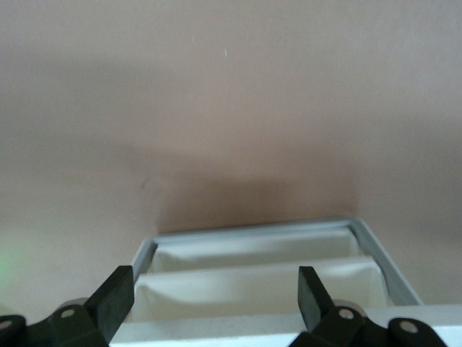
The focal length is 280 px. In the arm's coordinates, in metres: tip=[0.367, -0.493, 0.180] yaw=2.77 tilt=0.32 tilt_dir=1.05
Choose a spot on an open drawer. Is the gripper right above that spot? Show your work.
Open drawer: pixel (253, 289)
Going straight down, the gripper lands at: (231, 167)
Gap right in the image: about 0.025 m
Gap up in the image: about -0.104 m
Image right, in the arm's axes = (cos(yaw), sin(yaw)) = (cos(2.77), sin(2.77)) = (-0.932, 0.363)
Image up, in the arm's axes = (-sin(yaw), cos(yaw)) = (-0.363, -0.932)
Move = gap right * image right + gap up * image up = 0.025 * (-0.932, 0.363) + (-0.104) * (-0.363, -0.932) = (0.014, 0.106) m
New position = tip + move = (0.367, -0.493) + (0.014, 0.106) = (0.381, -0.387) m
Length of the move = sqrt(0.014^2 + 0.106^2) = 0.107 m
Lined up (within 0.02 m)? 0.107 >= 0.02, so no
